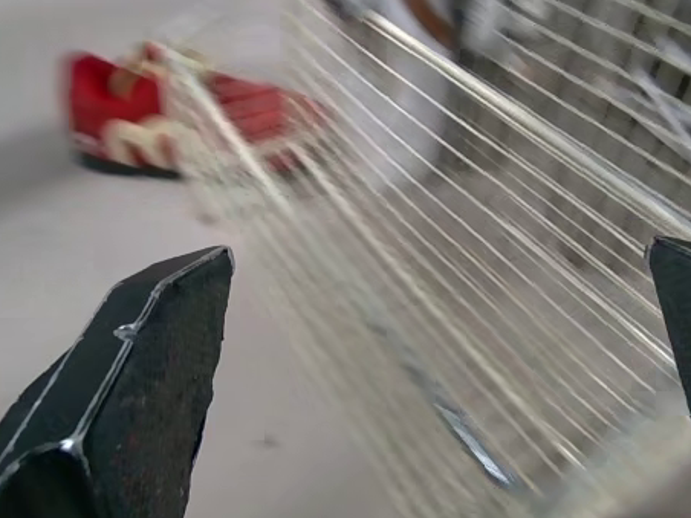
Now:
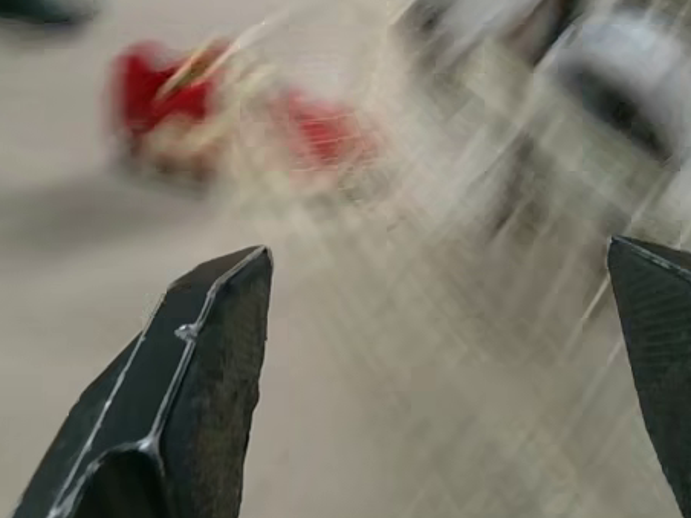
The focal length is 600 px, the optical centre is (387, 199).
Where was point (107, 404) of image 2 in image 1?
on the gripper
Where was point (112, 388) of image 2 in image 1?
on the gripper
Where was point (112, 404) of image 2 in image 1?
on the gripper
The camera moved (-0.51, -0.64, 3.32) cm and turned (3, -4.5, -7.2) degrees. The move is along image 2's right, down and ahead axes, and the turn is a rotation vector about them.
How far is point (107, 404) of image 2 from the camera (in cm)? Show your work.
Match in image 1: it moves with the camera, so can't triangulate
Estimated depth ≈ 6.2 cm
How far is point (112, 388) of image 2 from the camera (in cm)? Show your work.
Match in image 1: it moves with the camera, so can't triangulate
Estimated depth ≈ 6.3 cm
